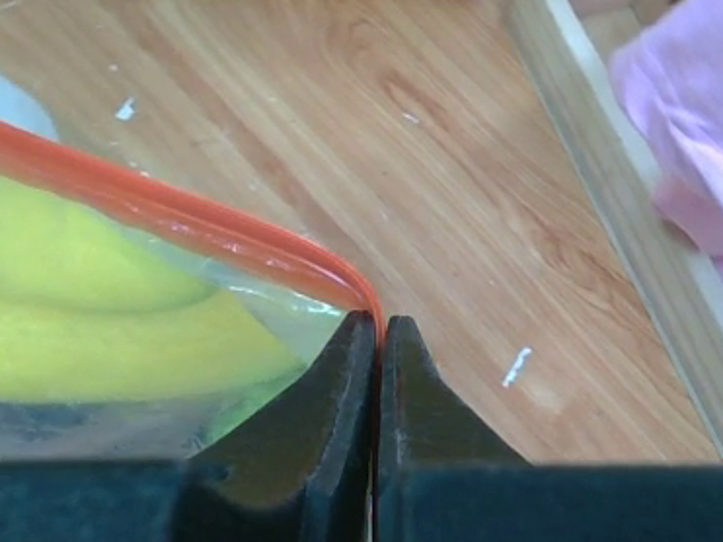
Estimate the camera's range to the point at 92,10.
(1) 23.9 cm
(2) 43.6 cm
2
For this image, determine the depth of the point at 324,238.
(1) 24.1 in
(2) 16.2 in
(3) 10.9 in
2
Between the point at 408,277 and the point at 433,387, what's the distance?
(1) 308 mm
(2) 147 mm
1
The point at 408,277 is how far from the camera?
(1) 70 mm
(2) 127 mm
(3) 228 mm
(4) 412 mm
4
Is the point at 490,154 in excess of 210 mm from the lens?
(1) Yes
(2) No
1
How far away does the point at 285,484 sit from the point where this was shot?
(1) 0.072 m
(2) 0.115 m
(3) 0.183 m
1
